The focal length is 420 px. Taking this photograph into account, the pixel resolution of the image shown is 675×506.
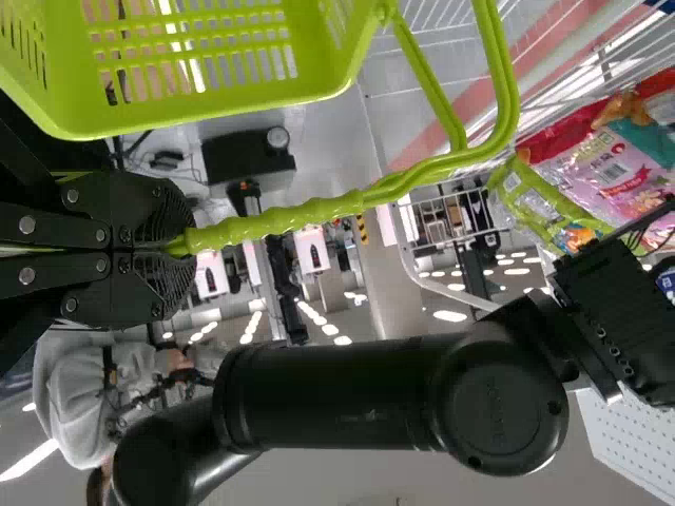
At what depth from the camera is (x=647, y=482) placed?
1.934 ft

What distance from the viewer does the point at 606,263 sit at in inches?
9.29

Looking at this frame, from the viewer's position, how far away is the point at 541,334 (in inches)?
9.67

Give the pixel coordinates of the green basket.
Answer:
[223, 105]

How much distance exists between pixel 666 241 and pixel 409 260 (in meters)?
0.33

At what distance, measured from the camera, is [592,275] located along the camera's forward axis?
0.781 feet

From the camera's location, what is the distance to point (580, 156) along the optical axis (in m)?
0.42

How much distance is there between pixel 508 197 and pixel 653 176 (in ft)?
0.78

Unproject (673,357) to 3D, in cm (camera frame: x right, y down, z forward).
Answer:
(18.4, 6.0, 22.4)

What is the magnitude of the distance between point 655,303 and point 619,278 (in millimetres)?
21

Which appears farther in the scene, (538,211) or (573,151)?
(538,211)

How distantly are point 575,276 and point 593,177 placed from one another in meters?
0.24

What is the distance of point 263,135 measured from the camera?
8.562ft

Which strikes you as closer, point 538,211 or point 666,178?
point 666,178

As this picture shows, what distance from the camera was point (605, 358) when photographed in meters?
0.23

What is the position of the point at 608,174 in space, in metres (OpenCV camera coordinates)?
(0.272, -0.075, 0.411)

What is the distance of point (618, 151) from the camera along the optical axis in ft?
1.28
